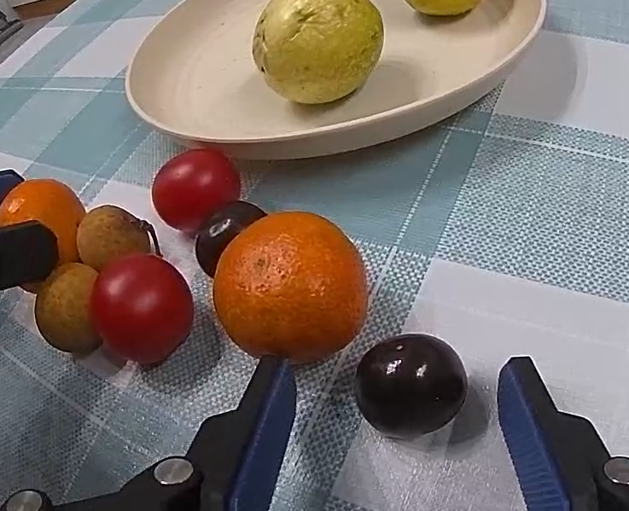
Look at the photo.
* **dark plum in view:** Y
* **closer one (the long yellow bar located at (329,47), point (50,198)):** not in frame
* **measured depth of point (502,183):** 16.7 cm
